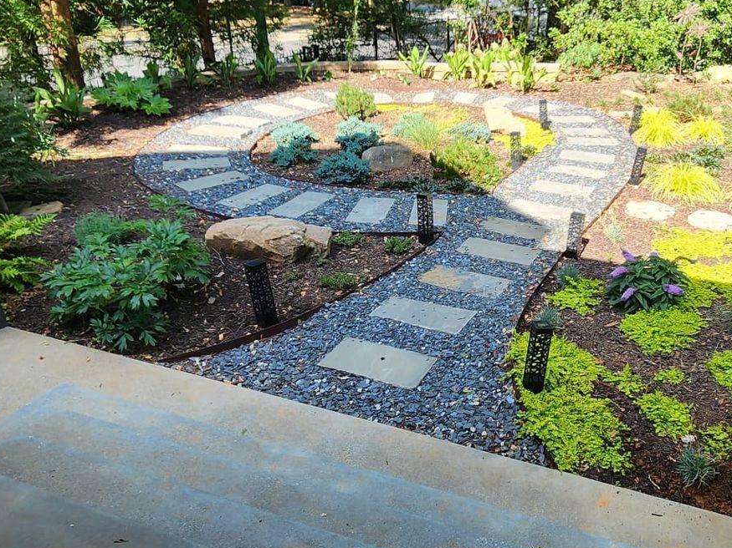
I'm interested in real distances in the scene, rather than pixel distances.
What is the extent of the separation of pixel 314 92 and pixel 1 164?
473 centimetres

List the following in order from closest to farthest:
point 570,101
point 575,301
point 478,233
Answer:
point 575,301 < point 478,233 < point 570,101

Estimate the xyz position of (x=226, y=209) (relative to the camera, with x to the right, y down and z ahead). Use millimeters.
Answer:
(-1089, -557, 5729)

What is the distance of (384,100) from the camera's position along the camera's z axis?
889 centimetres

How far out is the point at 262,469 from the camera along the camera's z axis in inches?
96.8

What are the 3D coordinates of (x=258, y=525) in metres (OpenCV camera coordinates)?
(-0.29, 0.76, 2.09)

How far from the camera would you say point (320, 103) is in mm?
8915

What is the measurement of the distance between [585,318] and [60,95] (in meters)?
6.83

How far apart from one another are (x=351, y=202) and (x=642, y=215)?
2.50 m

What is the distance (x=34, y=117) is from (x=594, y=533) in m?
5.53

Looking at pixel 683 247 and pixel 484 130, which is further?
pixel 484 130

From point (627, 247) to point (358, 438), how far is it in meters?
2.79

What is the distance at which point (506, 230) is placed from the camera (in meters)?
4.91

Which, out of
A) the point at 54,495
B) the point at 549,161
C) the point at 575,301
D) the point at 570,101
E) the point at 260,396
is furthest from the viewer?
the point at 570,101

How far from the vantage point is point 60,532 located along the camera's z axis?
1.70 metres

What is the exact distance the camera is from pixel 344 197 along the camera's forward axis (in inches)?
229

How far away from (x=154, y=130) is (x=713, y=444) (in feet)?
23.3

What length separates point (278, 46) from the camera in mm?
11931

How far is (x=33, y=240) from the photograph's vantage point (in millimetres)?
5010

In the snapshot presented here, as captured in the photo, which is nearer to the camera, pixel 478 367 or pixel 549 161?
pixel 478 367

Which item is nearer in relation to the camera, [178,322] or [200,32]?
[178,322]

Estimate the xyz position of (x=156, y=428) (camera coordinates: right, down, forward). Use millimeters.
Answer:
(-761, 591, 2744)

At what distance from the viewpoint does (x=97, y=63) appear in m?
9.12
